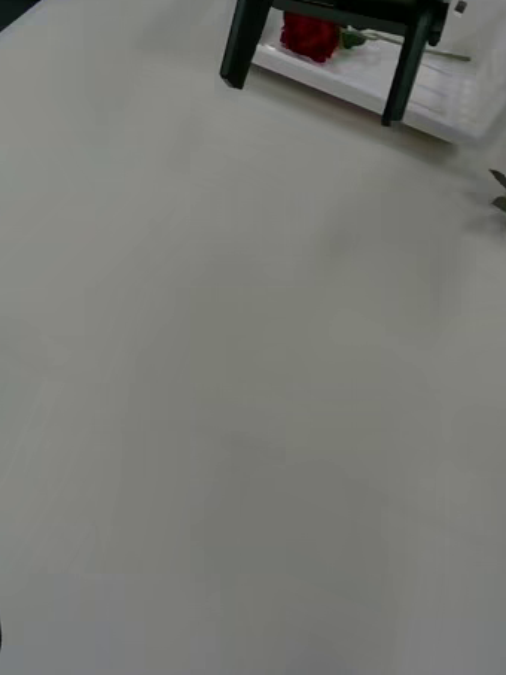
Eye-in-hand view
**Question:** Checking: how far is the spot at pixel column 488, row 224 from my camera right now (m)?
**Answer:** 0.661

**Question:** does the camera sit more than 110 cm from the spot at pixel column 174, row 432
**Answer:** no

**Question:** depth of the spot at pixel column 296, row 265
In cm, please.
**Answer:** 55.7

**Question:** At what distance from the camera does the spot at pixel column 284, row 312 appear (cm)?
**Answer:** 52.6

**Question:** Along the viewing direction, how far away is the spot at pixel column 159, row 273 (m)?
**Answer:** 0.515

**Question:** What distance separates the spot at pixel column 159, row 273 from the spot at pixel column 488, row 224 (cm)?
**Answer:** 39.0

